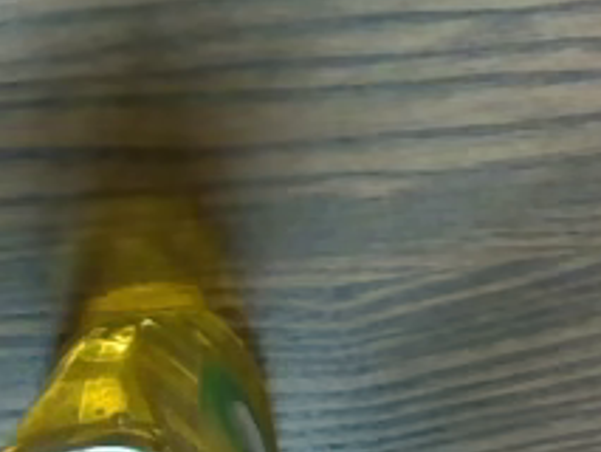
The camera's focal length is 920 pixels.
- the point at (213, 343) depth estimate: 17.4 centimeters
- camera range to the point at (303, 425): 19.0 centimeters
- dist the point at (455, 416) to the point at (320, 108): 7.0 centimeters
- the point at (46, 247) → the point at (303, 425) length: 6.4 centimeters
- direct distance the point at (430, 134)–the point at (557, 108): 2.4 centimeters
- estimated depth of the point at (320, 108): 17.4 centimeters
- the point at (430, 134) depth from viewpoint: 17.8 centimeters
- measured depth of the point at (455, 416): 19.4 centimeters
